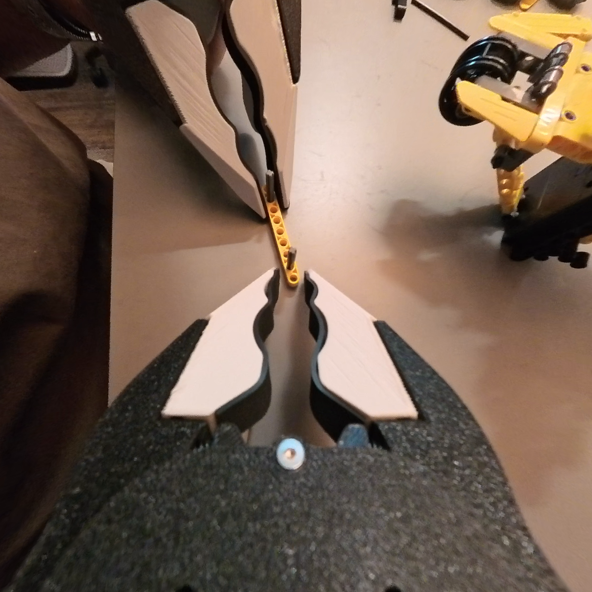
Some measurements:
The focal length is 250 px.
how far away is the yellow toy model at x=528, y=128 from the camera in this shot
11.2 cm
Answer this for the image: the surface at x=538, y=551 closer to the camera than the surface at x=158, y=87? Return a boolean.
true
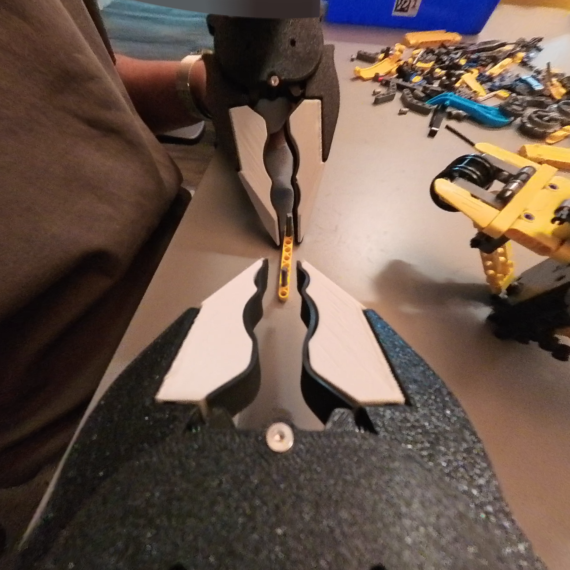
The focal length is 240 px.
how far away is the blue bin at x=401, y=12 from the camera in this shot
40.8 cm
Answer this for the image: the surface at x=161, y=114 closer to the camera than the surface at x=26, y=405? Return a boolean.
false
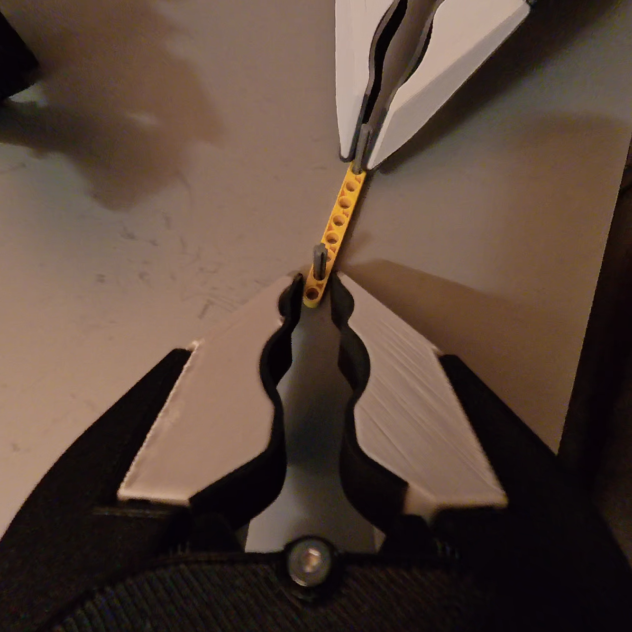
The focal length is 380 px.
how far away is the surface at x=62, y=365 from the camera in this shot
14.7 cm
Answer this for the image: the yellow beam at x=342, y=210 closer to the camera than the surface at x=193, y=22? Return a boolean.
true
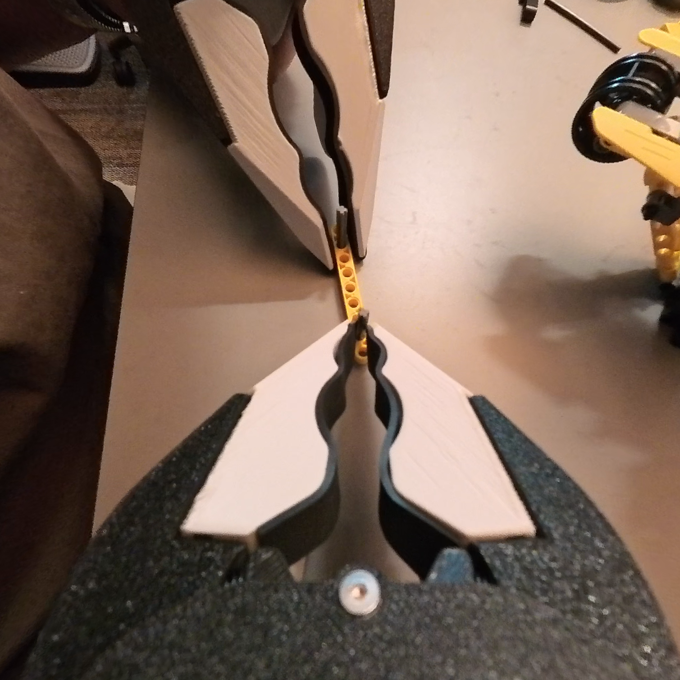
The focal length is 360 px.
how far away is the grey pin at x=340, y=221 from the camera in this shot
16.5 cm
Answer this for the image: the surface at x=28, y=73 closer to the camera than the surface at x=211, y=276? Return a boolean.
false
